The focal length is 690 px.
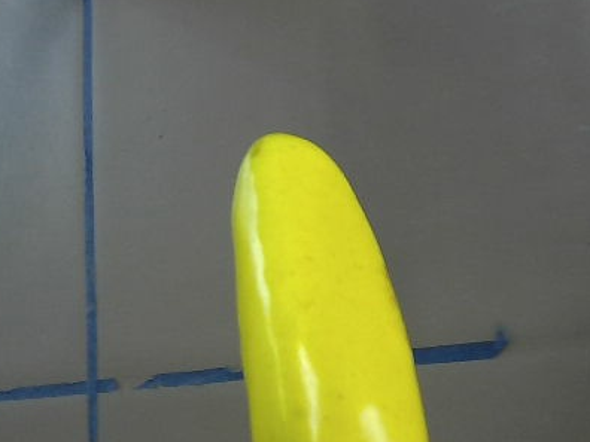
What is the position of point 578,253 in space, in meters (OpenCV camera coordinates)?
(0.154, 0.018, 0.376)

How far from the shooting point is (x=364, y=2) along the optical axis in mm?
472

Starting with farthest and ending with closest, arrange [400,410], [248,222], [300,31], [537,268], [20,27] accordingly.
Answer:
[20,27] > [300,31] > [537,268] > [248,222] > [400,410]

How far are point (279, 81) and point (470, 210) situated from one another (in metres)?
0.169

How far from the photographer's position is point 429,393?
39.8 centimetres

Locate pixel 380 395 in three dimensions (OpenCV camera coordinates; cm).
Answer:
(1.7, 3.4, 13.4)

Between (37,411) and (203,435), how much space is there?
0.160 metres

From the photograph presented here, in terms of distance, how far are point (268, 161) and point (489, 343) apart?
0.260m

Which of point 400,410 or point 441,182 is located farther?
point 441,182

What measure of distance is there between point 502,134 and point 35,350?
0.395m

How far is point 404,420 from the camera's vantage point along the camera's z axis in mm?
134

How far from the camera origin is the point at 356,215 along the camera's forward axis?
6.47 inches

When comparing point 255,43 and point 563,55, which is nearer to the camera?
point 563,55

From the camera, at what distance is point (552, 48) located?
1.331ft

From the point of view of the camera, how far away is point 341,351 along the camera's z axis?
137mm

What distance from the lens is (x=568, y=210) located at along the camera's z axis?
1.257ft

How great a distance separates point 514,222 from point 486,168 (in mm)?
37

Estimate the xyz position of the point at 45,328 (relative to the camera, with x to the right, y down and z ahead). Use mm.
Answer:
(-202, 87, 553)

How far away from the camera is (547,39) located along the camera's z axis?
40.8 cm

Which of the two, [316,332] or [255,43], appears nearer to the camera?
[316,332]

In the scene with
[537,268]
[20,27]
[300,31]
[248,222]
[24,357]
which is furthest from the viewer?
[20,27]

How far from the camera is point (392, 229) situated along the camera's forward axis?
1.409 ft

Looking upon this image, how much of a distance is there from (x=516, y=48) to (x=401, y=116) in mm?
78
